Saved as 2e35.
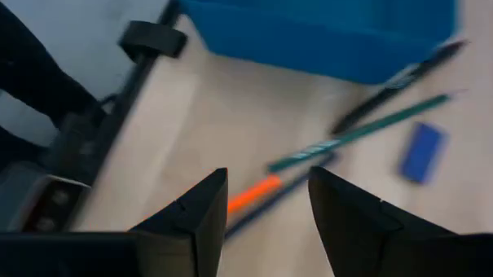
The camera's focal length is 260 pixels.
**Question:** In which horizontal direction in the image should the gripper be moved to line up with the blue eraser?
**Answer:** Right

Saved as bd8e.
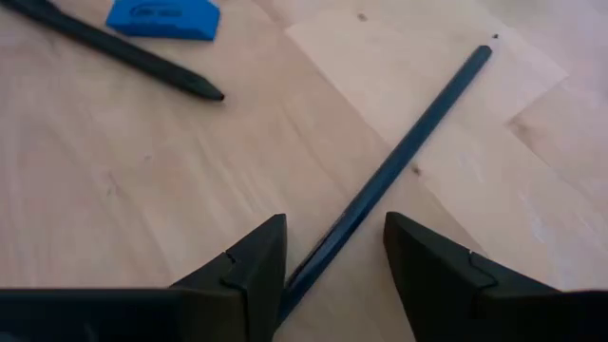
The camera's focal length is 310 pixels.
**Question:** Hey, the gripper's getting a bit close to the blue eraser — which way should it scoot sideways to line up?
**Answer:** Left

